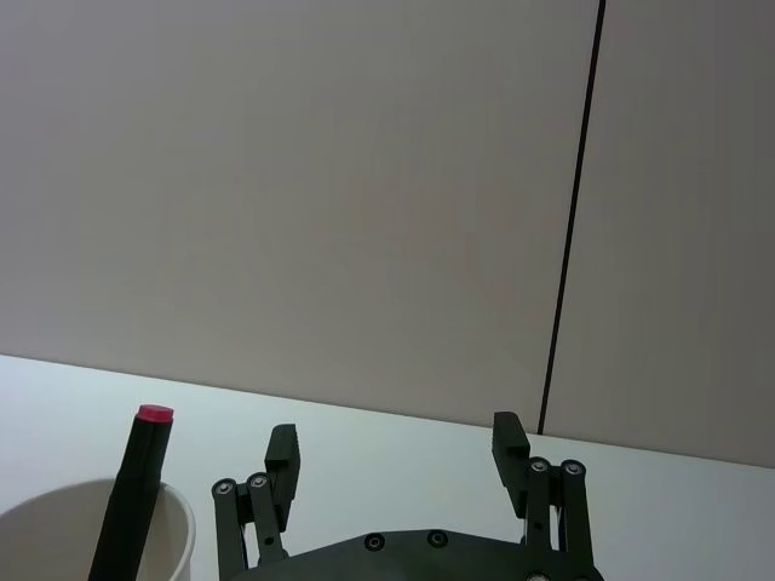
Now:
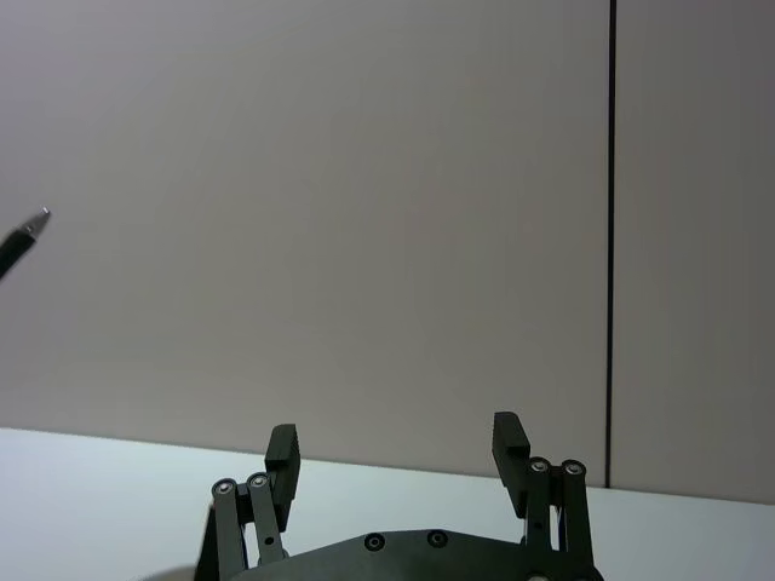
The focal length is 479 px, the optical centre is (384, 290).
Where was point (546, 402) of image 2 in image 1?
[493, 348]
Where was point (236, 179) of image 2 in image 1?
[188, 84]
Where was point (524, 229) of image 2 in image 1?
[492, 169]
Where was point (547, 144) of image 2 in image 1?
[526, 81]
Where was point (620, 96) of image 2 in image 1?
[606, 37]
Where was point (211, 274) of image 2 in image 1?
[153, 189]
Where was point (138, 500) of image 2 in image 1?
[60, 424]
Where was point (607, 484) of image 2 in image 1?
[540, 430]
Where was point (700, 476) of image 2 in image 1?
[627, 426]
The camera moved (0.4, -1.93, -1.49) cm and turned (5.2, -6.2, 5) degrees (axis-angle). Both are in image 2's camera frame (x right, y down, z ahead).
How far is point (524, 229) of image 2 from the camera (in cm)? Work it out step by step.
In image 1: (492, 169)
Lens distortion: small
Corrected for the turn = (492, 169) rotated by (-5.2, 6.2, -5) degrees = (536, 200)
Parallax in y = 200 - 229 = -29 px
Pixels from centre = 200 - 290 = -90 px
Depth = (focal length * move down - pixels from centre * move ahead) / parallax = (479 * (-1.93) - (-90) * (-1.49)) / (-29) = (-924.47 - 134.1) / (-29) = -1058.57 / (-29) = 36.5 cm
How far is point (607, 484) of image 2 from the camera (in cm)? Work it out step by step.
In image 1: (540, 430)
Lens distortion: small
Corrected for the turn = (540, 430) rotated by (-5.2, 6.2, -5) degrees = (620, 468)
Parallax in y = 468 - 484 = -16 px
Pixels from centre = 468 - 290 = 178 px
Depth = (focal length * move down - pixels from centre * move ahead) / parallax = (479 * (-1.93) - 178 * (-1.49)) / (-16) = (-924.47 - (-265.22)) / (-16) = -659.25 / (-16) = 41.2 cm
